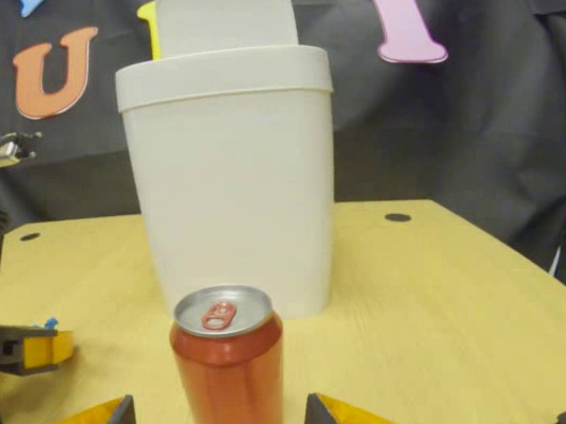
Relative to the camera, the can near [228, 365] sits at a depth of 15.5 cm.
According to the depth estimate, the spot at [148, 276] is 45.5 cm from the camera.
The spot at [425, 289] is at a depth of 38.6 cm.
